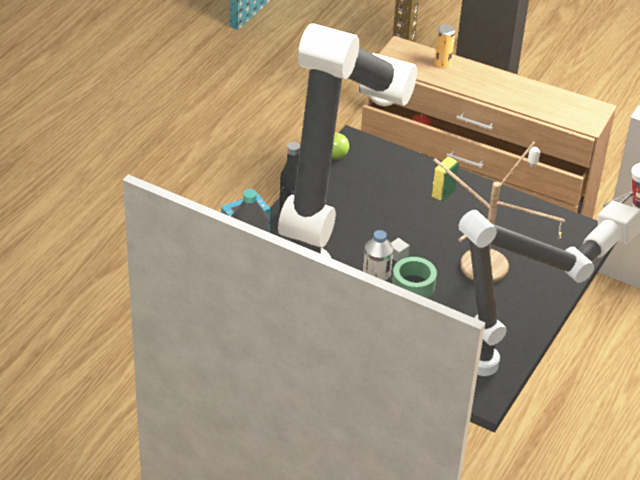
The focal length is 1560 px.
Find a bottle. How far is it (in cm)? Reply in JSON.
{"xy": [378, 256], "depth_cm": 367.8}
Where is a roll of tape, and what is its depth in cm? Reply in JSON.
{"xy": [417, 270], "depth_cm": 376.4}
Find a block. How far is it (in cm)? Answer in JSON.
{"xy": [400, 250], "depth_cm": 378.5}
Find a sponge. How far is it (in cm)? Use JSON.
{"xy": [445, 180], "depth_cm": 372.2}
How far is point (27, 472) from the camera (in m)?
4.384
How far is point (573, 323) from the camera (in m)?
4.902
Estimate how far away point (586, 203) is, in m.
4.877
